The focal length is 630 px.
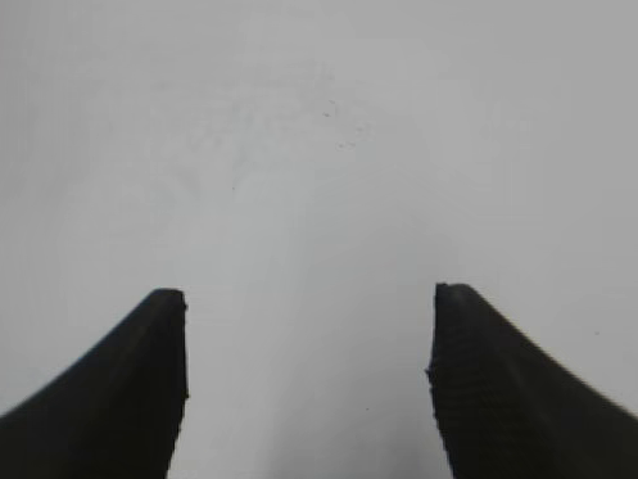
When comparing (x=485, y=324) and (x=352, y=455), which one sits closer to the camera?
(x=485, y=324)

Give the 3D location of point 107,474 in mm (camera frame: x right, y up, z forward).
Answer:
(-26, -29, 80)

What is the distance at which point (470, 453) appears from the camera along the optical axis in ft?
0.336

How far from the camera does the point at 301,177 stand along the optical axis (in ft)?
1.449

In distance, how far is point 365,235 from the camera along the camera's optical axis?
417mm

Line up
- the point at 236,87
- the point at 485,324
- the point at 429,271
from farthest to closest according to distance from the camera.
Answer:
the point at 236,87 > the point at 429,271 > the point at 485,324

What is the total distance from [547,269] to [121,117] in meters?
0.319

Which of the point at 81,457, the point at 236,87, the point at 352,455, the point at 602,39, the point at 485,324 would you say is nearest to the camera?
the point at 81,457

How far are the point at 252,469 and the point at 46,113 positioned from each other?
0.301 meters

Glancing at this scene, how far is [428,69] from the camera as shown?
1.663 feet

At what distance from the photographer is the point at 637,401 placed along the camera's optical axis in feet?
1.193

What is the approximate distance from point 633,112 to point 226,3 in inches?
13.72

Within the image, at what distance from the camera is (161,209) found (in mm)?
422

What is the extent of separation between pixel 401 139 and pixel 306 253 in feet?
0.402

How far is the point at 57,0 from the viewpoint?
0.538m

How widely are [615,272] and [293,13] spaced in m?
0.332

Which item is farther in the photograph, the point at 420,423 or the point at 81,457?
the point at 420,423

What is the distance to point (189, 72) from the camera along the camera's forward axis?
49.5 centimetres

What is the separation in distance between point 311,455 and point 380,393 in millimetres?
51

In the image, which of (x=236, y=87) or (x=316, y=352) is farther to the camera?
(x=236, y=87)

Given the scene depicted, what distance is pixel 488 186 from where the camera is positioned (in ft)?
1.453

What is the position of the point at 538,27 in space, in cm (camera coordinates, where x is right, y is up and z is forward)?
(19.1, 18.5, 54.2)

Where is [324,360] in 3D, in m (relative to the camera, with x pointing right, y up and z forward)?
(0.003, -0.069, 0.369)
